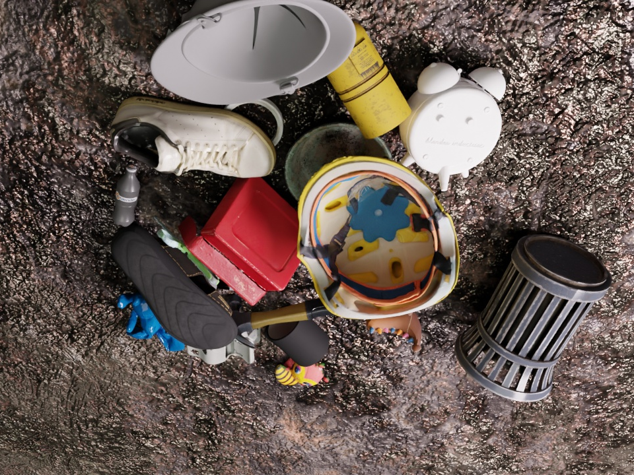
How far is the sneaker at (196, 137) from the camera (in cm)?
85.0
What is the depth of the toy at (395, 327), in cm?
105.4
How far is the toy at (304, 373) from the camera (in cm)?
118.3
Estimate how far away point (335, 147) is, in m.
0.88
